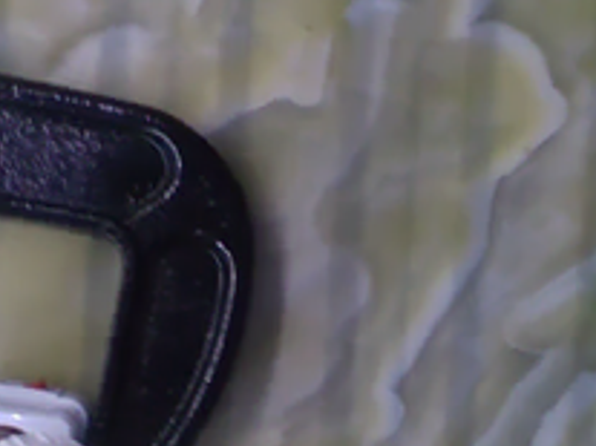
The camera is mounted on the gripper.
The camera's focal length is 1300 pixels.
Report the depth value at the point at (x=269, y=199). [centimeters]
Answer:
about 42.5 centimeters
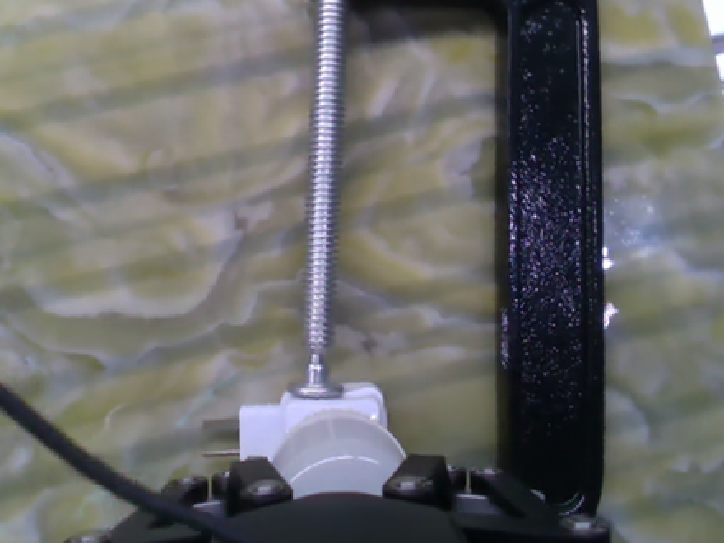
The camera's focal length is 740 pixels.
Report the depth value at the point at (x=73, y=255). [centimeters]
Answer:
about 33.5 centimeters
